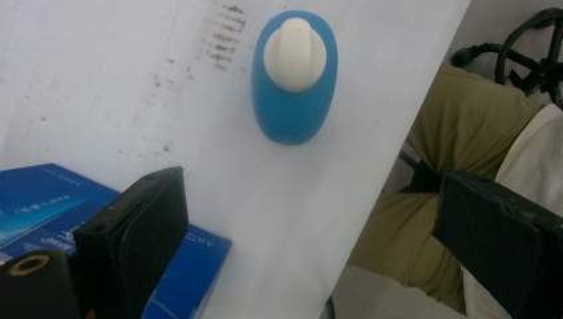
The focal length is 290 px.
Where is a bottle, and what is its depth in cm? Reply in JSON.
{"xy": [295, 79], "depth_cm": 14.8}
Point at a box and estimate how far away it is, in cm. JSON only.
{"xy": [45, 205], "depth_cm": 26.9}
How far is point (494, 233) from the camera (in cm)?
7.3
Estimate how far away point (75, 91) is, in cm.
34.3
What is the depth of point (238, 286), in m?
0.366
